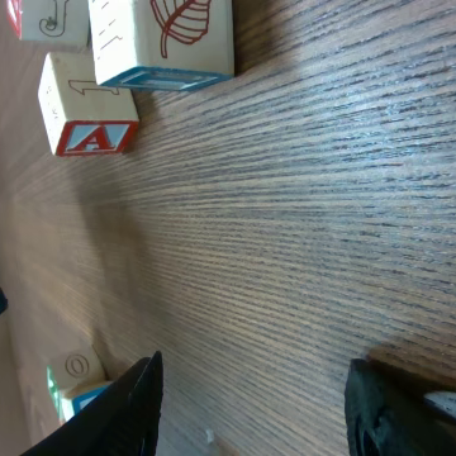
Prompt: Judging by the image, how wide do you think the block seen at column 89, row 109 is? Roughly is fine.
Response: Somewhere near 4cm.

